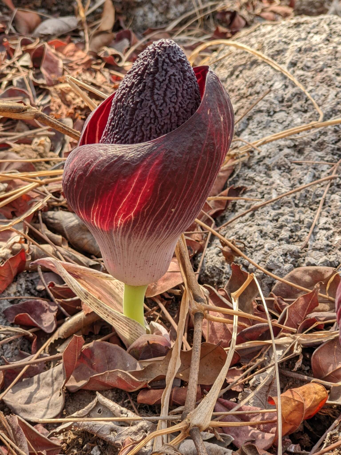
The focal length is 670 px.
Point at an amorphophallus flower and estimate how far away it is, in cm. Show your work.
Position in the image: (149, 164)
Endpoints: (124, 312), (178, 46)
Size in pixels = √((178 − 124)² + (312 − 46)²) = 271 px
True size ≈ 12.9 cm
Distance from the camera = focal length × true size ÷ size in pixels = 670 × 12.9 ÷ 271 = 31.9 cm
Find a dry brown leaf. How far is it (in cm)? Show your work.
Position in the image: (98, 296)
Endpoints: (50, 257), (140, 335)
Size in pixels = √((140 − 50)² + (335 − 257)²) = 119 px
True size ≈ 6.8 cm
Distance from the camera = focal length × true size ÷ size in pixels = 670 × 6.8 ÷ 119 = 38.3 cm
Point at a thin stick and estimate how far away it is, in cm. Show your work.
Position in the image: (256, 264)
Endpoints: (195, 220), (333, 301)
Size in pixels = √((333 − 195)² + (301 − 220)²) = 160 px
True size ≈ 10.3 cm
Distance from the camera = focal length × true size ÷ size in pixels = 670 × 10.3 ÷ 160 = 43.1 cm
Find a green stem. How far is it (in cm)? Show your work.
Position in the image: (134, 302)
Endpoints: (132, 286), (141, 325)
Size in pixels = √((141 − 132)² + (325 − 286)²) = 40 px
True size ≈ 2.3 cm
Distance from the camera = focal length × true size ÷ size in pixels = 670 × 2.3 ÷ 40 = 38.5 cm
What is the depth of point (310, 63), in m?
0.541
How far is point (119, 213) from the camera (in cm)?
31.5
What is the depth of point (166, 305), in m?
0.433
